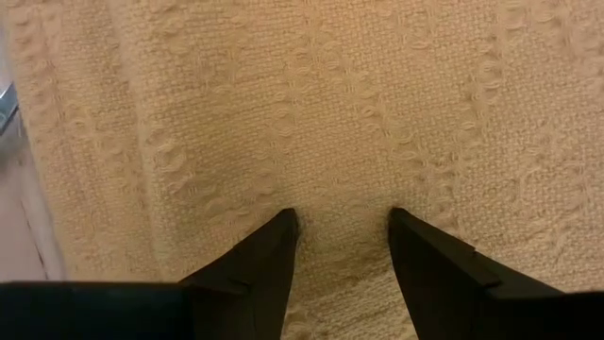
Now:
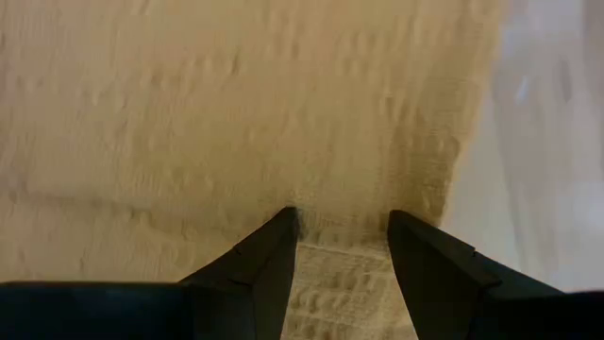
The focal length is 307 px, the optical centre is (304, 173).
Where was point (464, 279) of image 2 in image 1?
on the gripper
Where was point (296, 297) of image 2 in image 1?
out of view
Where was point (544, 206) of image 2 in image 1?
out of view
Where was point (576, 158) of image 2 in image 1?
out of view
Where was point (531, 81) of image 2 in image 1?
out of view
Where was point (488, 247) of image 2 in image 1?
out of view
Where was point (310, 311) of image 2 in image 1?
out of view
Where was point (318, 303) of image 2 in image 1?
out of view
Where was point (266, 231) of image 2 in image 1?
on the gripper
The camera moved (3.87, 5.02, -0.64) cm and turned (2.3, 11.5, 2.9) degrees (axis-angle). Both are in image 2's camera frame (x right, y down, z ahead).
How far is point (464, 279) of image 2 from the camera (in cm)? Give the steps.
Same point in image 1: it moves with the camera, so can't triangulate
Depth: about 6.0 cm
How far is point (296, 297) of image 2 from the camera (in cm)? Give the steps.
Same point in image 1: out of view, so can't triangulate
Depth: about 11.2 cm
